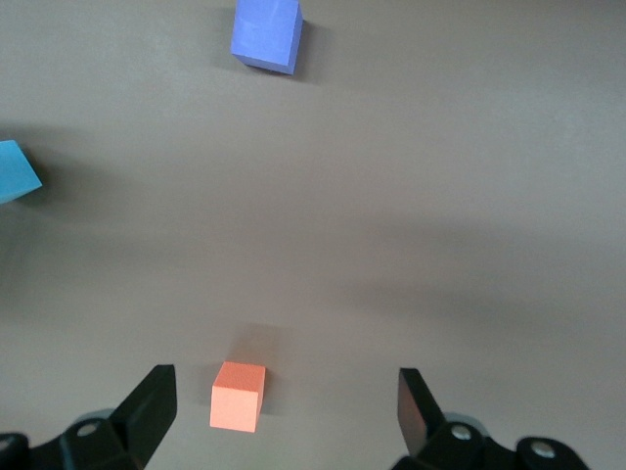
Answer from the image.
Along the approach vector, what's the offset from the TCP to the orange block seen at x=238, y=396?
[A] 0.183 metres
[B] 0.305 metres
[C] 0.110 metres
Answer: [B] 0.305 metres
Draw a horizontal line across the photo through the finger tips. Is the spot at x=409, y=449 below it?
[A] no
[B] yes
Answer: [B] yes
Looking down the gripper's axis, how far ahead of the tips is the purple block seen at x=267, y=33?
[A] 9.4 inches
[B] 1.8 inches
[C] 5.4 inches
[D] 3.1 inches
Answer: [A] 9.4 inches
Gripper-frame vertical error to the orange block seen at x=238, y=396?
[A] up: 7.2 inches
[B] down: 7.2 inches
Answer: [B] down: 7.2 inches
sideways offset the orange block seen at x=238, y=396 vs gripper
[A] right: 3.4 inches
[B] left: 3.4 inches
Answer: [B] left: 3.4 inches
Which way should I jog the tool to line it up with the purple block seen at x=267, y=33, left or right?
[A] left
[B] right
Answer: [A] left
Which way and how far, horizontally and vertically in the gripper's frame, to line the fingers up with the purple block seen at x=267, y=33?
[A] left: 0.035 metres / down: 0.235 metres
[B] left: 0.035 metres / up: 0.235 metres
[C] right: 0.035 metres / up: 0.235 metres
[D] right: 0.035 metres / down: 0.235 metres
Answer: [B] left: 0.035 metres / up: 0.235 metres
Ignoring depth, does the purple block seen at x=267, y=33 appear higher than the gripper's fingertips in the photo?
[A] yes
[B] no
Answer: [A] yes
